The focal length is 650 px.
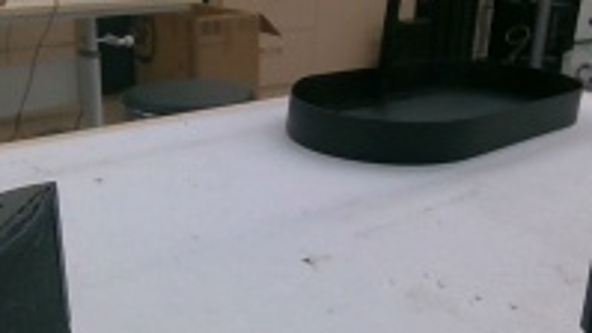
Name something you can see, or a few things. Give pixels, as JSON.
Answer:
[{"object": "tray", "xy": [435, 114]}]

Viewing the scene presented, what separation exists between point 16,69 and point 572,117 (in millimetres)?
1730

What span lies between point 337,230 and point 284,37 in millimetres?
2404

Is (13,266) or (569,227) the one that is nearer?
(13,266)

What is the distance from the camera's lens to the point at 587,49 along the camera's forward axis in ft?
11.74

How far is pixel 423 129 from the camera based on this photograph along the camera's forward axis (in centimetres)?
43.8

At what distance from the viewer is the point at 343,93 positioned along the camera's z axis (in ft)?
1.95

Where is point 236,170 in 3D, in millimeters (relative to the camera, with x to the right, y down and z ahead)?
(-41, 3, 435)

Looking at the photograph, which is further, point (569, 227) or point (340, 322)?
point (569, 227)

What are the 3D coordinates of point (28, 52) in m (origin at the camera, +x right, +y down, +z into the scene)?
(-0.806, -0.344, 1.910)

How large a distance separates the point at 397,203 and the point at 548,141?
0.20 m

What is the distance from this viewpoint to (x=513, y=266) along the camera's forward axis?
32.0cm

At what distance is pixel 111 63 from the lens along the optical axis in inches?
87.33

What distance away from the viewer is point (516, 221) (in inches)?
14.99

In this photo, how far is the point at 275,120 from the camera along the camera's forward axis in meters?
0.57

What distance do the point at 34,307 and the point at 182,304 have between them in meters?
0.19

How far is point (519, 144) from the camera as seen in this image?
1.704 ft

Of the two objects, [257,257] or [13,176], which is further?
[13,176]
